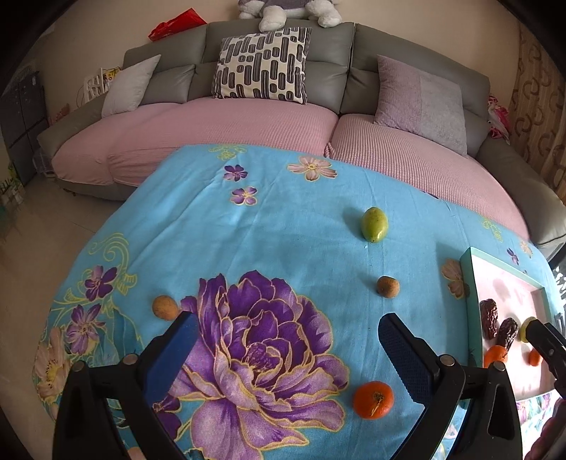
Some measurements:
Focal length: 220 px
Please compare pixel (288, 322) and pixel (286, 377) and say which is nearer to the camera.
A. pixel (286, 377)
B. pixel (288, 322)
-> A.
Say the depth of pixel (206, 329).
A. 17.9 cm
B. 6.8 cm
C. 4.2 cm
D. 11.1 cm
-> A.
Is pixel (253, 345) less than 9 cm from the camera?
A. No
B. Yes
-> A.
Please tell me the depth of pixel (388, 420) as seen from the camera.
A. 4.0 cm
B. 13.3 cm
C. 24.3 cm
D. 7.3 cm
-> B.
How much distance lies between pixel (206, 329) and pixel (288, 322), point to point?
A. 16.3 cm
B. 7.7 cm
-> B.
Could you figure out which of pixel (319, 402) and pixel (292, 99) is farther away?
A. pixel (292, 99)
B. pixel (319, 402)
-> A.
